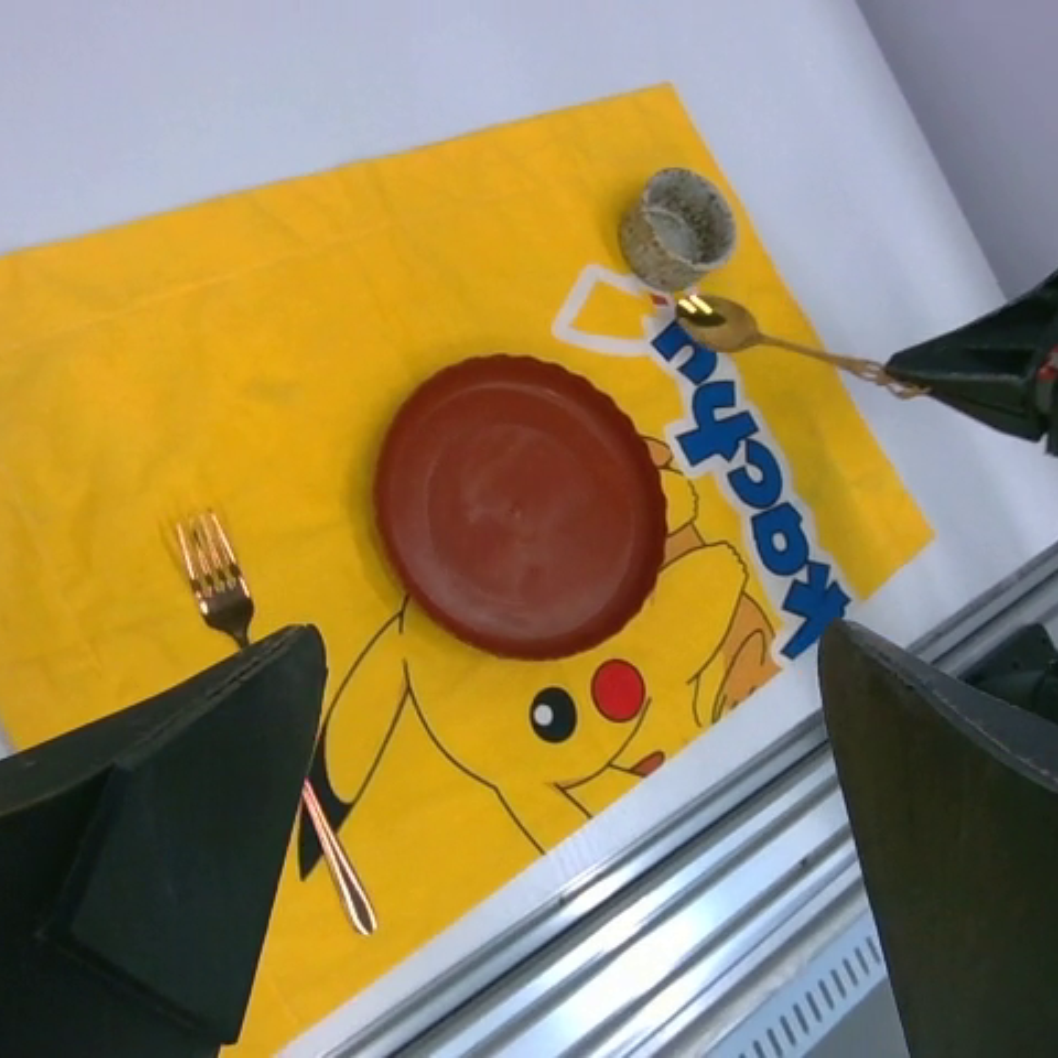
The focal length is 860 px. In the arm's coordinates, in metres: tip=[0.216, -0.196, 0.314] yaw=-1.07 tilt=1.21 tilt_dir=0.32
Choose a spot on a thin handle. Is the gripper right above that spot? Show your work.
Thin handle: at (353, 893)
Spot straight below the gripper: (309, 737)
Gap right in the picture ≈ 0.027 m
Gap up in the picture ≈ -0.072 m
Picture right, in the arm's axes = (cos(yaw), sin(yaw)) = (cos(-1.07), sin(-1.07)) = (0.480, -0.877)
Picture up, in the arm's axes = (-sin(yaw), cos(yaw)) = (0.877, 0.480)
Move = gap right × picture right + gap up × picture up = 0.027 × (0.480, -0.877) + (-0.072) × (0.877, 0.480) = (-0.050, -0.058) m
Goal = tip + move = (0.216, -0.196) + (-0.050, -0.058) = (0.166, -0.254) m
Distance to move = √((-0.050)² + (-0.058)²) = 0.077 m
Lined up (within 0.02 m)? 0.077 ≥ 0.02, so no
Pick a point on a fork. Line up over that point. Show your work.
Fork: at (210, 560)
Spot straight below the gripper: (309, 737)
Gap right in the picture ≈ -0.054 m
Gap up in the picture ≈ 0.081 m
Picture right, in the arm's axes = (cos(yaw), sin(yaw)) = (cos(-1.07), sin(-1.07)) = (0.480, -0.877)
Picture up, in the arm's axes = (-sin(yaw), cos(yaw)) = (0.877, 0.480)
Move = gap right × picture right + gap up × picture up = -0.054 × (0.480, -0.877) + 0.081 × (0.877, 0.480) = (0.045, 0.086) m
Goal = tip + move = (0.216, -0.196) + (0.045, 0.086) = (0.261, -0.110) m
Distance to move = √(0.045² + 0.086²) = 0.097 m
Already lined up (within 0.02 m)? 0.097 ≥ 0.02, so no
